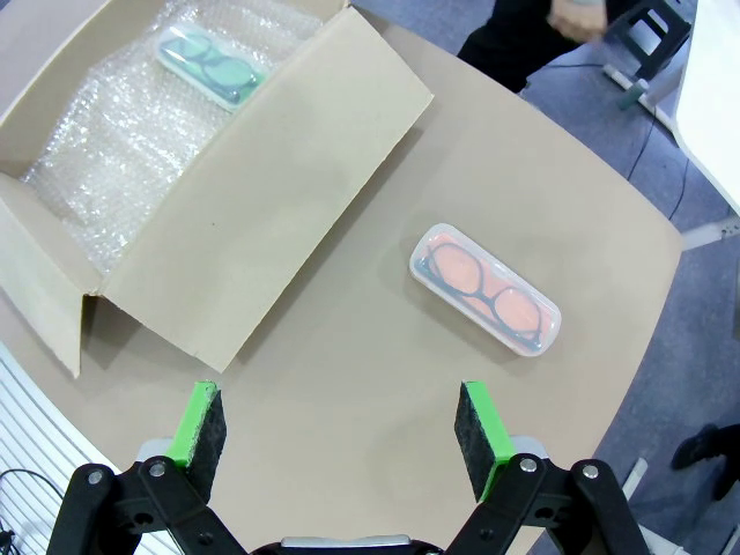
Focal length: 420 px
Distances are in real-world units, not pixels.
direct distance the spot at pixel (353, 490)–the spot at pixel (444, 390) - 133 mm
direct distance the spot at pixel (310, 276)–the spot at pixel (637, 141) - 1733 mm
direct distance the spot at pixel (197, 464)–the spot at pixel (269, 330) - 290 mm
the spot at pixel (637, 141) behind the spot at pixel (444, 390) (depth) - 1084 mm
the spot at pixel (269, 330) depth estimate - 387 mm
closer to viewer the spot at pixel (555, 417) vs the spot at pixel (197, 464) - the spot at pixel (197, 464)
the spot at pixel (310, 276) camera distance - 397 mm
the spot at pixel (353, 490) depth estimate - 371 mm
